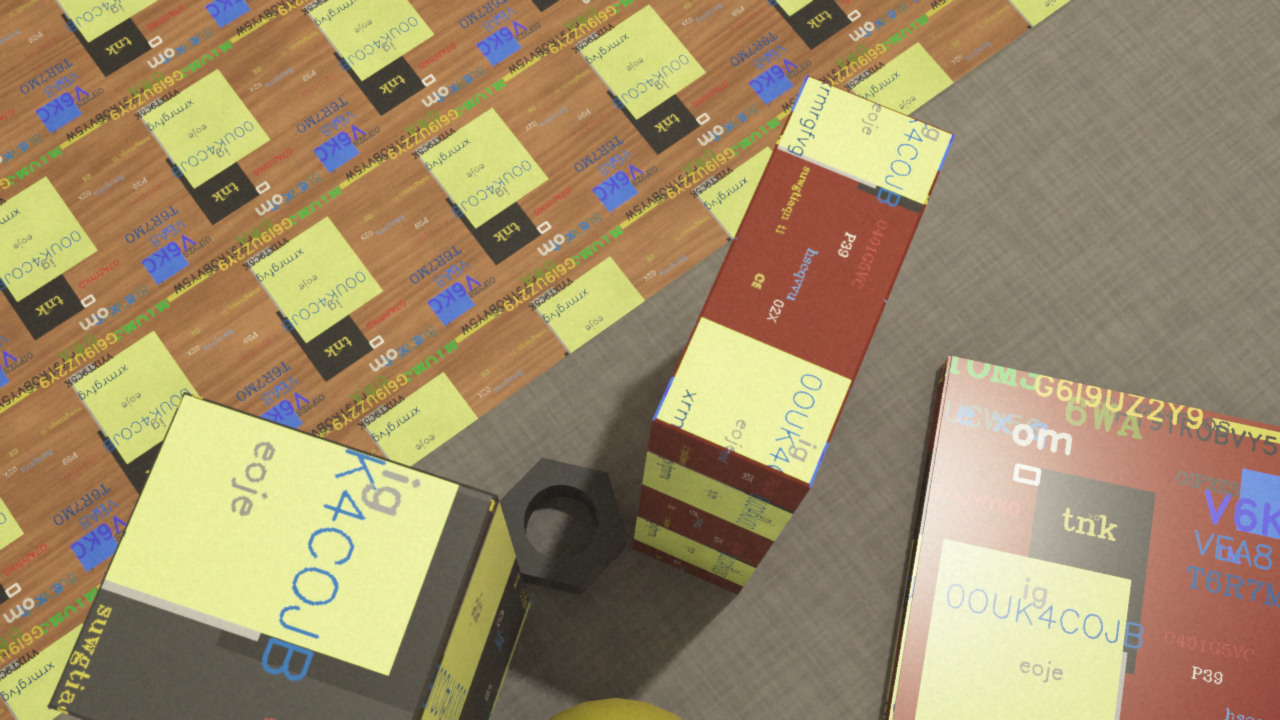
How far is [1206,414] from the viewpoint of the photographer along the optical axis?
516mm

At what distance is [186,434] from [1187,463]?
338 millimetres

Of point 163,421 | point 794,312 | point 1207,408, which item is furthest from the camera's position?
point 163,421

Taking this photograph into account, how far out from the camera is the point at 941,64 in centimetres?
134.9

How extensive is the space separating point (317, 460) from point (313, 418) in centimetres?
93.3

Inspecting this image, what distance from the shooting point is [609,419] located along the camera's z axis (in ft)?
1.711

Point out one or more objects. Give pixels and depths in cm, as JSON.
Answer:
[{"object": "nut", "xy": [581, 489], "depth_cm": 49.3}]

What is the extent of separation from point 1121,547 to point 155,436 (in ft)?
3.004

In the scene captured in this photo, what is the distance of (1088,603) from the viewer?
496mm

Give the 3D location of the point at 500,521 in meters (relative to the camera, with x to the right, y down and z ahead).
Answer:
(-0.032, 0.037, 0.348)

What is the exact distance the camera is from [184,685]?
313 mm

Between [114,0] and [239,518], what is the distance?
1.144 m

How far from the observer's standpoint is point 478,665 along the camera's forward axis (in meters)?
0.401

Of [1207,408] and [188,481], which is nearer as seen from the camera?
[188,481]

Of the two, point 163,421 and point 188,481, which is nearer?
point 188,481

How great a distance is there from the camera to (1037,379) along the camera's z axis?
518 mm

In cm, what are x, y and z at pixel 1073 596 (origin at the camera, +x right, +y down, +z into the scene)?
(14.3, 7.8, 49.7)

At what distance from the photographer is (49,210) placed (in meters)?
1.283
